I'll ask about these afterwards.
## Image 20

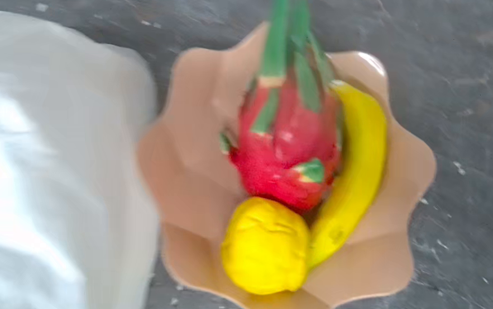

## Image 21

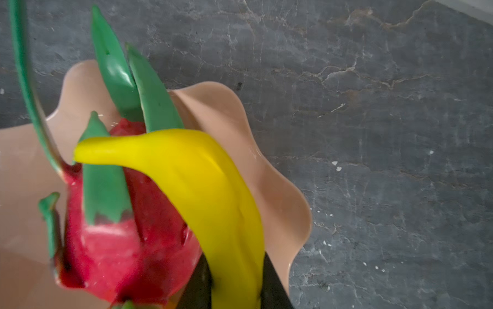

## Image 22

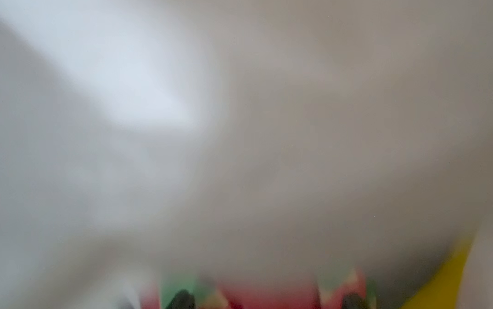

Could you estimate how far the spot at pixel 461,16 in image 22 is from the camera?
16.7 centimetres.
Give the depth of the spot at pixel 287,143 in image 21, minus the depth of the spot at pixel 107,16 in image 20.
-21.9 centimetres.
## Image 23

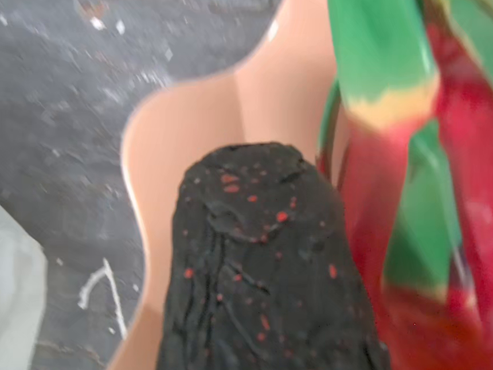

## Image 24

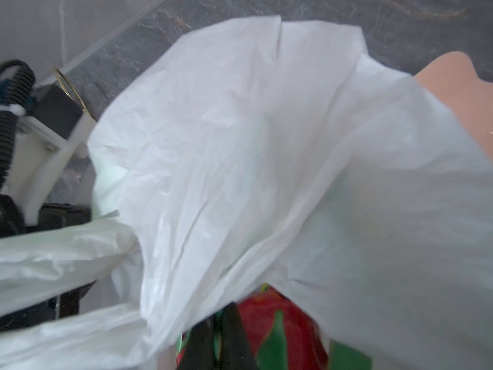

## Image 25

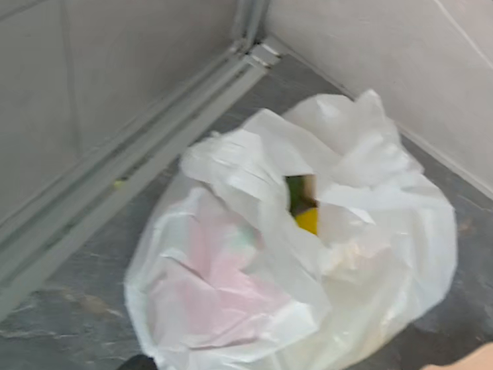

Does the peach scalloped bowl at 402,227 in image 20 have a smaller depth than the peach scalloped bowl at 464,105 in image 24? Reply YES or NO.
NO.
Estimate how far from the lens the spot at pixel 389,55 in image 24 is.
32.6 centimetres.
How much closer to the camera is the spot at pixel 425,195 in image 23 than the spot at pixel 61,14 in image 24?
22.0 centimetres.
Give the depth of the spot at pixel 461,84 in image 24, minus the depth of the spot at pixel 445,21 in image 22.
7.9 centimetres.
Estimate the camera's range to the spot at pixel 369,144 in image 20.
34.2 centimetres.
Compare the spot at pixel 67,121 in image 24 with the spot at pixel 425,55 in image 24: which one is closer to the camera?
The spot at pixel 67,121 in image 24.
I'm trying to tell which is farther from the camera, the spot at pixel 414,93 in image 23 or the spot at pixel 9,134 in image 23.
The spot at pixel 9,134 in image 23.
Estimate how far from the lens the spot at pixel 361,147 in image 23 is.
11.2 centimetres.
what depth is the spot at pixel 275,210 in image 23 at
8.0 centimetres.
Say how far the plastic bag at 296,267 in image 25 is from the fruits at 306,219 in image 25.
4.8 centimetres.
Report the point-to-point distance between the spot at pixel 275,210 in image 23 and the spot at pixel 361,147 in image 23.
4.5 centimetres.
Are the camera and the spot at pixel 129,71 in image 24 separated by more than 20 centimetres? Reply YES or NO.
YES.
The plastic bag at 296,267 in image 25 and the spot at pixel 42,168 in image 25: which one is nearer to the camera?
The plastic bag at 296,267 in image 25.
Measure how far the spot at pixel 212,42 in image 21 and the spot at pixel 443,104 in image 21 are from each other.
26.5 centimetres.
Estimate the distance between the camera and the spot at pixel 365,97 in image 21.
20.8 centimetres.
